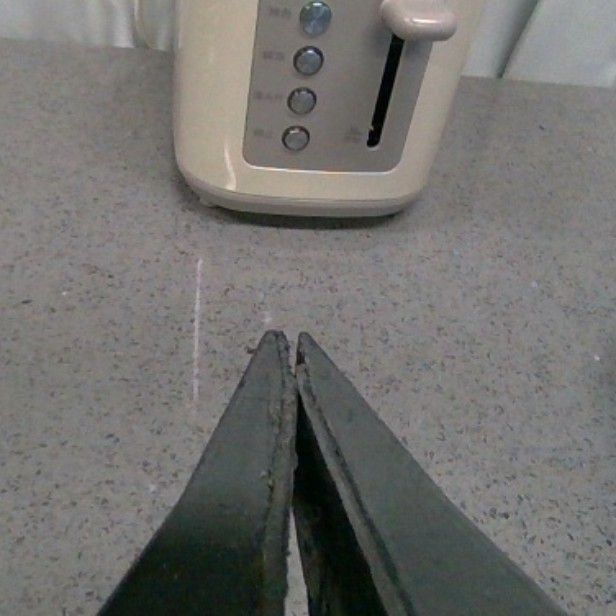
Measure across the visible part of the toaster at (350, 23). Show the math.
Real size ≈ 14.6 cm
Endpoints: (179, 16), (472, 28)
Size in pixels = √((472 - 179)² + (28 - 16)²) = 293 px
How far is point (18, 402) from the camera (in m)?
0.276
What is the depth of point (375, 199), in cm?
37.2
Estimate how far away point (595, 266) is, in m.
0.384
